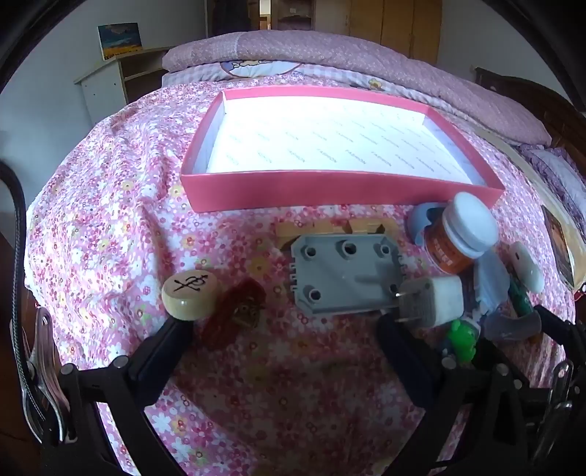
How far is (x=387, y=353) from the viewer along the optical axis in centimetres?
8.7

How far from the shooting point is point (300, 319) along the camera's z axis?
11.0cm

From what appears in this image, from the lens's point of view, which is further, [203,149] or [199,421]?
[203,149]

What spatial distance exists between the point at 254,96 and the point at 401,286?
9.77 inches

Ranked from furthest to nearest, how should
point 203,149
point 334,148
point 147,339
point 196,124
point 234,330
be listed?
point 196,124 → point 334,148 → point 203,149 → point 234,330 → point 147,339

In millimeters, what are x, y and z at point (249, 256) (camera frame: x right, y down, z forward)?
(-20, 4, 130)

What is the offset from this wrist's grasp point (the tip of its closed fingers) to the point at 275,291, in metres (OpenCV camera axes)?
(-0.004, -0.013, -0.012)

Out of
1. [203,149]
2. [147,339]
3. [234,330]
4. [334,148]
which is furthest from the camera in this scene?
[334,148]

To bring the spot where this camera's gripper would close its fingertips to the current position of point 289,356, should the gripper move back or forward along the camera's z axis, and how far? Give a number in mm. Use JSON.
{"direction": "back", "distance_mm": 31}

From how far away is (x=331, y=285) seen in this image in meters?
0.116

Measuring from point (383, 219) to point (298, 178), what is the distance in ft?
0.195

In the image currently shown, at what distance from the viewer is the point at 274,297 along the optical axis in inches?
4.58

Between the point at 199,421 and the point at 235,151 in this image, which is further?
the point at 235,151

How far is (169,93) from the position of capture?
346 mm

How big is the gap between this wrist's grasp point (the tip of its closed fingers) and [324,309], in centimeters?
3.0

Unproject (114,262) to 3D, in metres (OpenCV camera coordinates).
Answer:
(-0.111, 0.008, 0.117)

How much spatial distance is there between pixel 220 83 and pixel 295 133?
34.8 cm

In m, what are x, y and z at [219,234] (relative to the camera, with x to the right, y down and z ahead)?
(-0.040, -0.010, 0.137)

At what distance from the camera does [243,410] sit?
8.3cm

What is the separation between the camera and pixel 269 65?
22.10 inches

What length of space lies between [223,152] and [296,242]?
0.379 feet

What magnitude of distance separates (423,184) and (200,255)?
0.153 meters

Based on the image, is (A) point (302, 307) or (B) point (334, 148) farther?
(B) point (334, 148)

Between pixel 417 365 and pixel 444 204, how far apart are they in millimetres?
129

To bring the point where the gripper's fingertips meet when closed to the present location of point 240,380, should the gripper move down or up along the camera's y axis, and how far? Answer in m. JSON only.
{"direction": "down", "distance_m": 0.027}

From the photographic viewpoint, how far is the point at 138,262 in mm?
117

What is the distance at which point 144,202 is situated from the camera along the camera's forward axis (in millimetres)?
131
